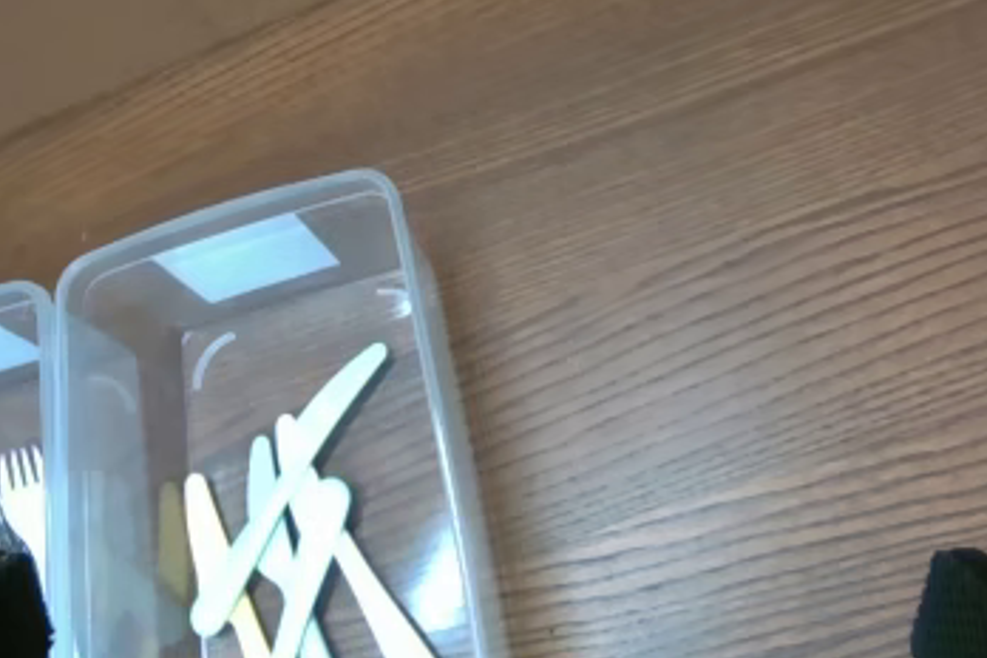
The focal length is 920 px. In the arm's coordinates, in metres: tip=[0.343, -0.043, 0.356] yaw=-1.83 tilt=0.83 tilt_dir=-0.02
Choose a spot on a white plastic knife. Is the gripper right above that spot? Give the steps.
White plastic knife: pixel (341, 392)
Where the gripper would land: (667, 603)
Offset right in the picture ≈ -0.164 m
Offset up in the picture ≈ 0.105 m
Picture right, in the arm's axes = (cos(yaw), sin(yaw)) = (cos(-1.83), sin(-1.83)) = (-0.256, -0.967)
Picture up, in the arm's axes = (-sin(yaw), cos(yaw)) = (0.967, -0.256)
Move = offset right · picture right + offset up · picture up = -0.164 · (-0.256, -0.967) + 0.105 · (0.967, -0.256) = (0.144, 0.132) m
Target = tip + move = (0.343, -0.043) + (0.144, 0.132) = (0.487, 0.089) m
Length of the move = √(0.144² + 0.132²) = 0.195 m
Lined up (within 0.02 m)? 0.195 ≥ 0.02, so no
